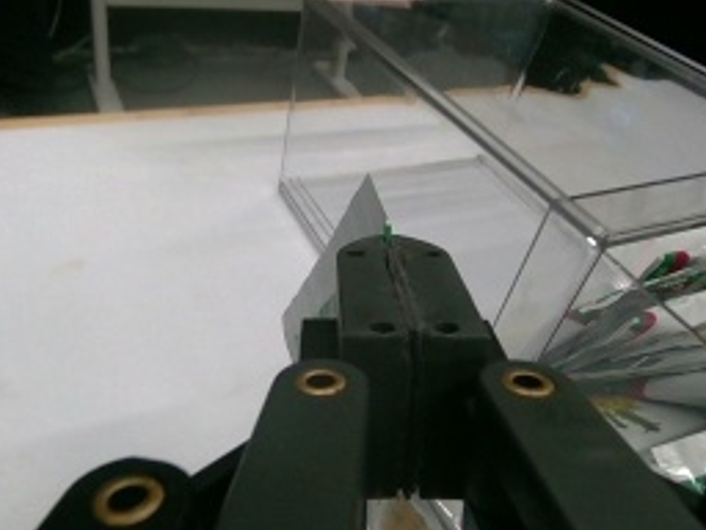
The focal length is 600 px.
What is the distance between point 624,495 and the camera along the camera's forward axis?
55 millimetres

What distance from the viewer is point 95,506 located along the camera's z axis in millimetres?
53

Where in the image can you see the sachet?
(340,244)

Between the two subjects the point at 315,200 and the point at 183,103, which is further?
the point at 183,103

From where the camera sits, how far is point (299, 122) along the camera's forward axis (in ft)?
0.959

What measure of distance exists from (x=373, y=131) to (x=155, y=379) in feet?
0.416

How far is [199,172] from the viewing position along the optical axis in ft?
1.095

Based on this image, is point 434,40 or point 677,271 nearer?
point 677,271

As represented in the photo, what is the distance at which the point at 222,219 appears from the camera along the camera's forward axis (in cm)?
30.5

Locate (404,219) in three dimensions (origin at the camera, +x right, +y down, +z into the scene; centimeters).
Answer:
(1.9, -1.7, 22.6)

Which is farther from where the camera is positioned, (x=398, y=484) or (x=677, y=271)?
(x=677, y=271)

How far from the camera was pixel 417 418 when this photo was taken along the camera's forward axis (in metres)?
0.083

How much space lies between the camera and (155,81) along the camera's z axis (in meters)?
1.776

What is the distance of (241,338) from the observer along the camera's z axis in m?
0.249

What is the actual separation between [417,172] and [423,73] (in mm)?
126

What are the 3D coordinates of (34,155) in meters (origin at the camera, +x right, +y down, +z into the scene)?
(-0.173, -0.059, 0.316)

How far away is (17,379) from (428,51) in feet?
0.788
